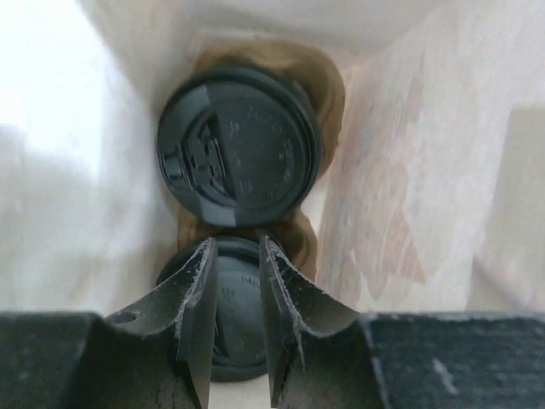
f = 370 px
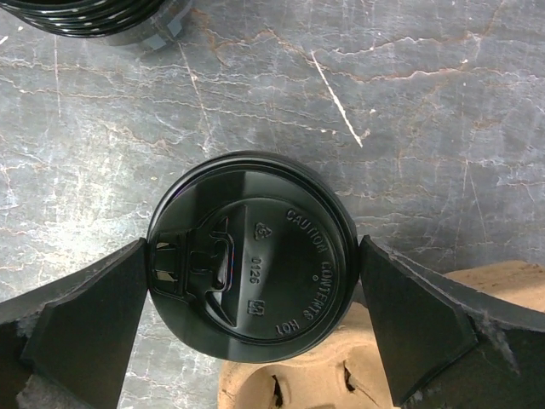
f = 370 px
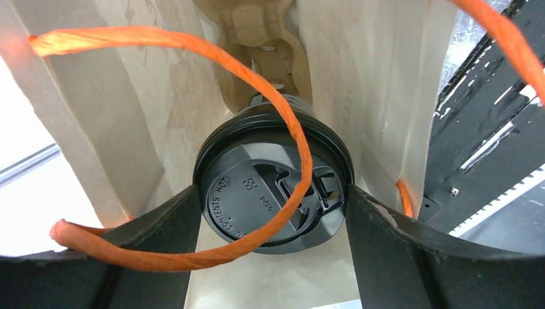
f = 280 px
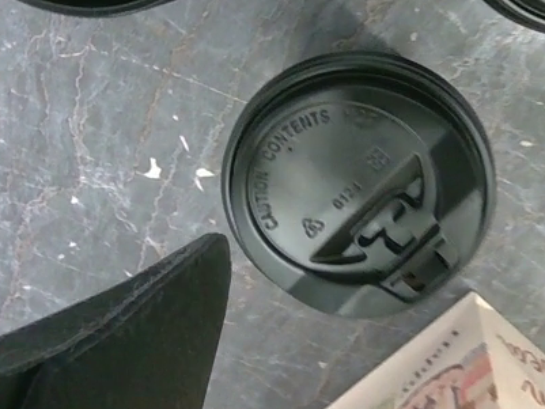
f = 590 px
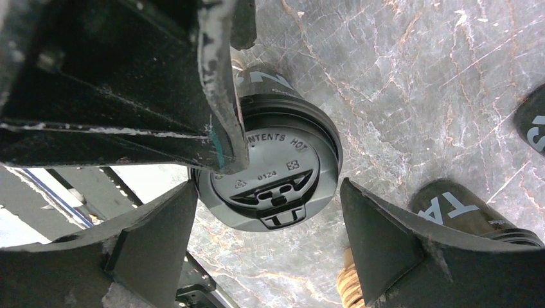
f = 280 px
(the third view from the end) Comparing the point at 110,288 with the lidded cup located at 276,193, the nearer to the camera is the point at 110,288.
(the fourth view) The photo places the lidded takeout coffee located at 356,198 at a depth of eighteen centimetres.
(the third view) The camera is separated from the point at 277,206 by fifteen centimetres.
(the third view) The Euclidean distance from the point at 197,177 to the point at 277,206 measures four centimetres.
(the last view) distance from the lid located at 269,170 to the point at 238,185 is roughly two centimetres
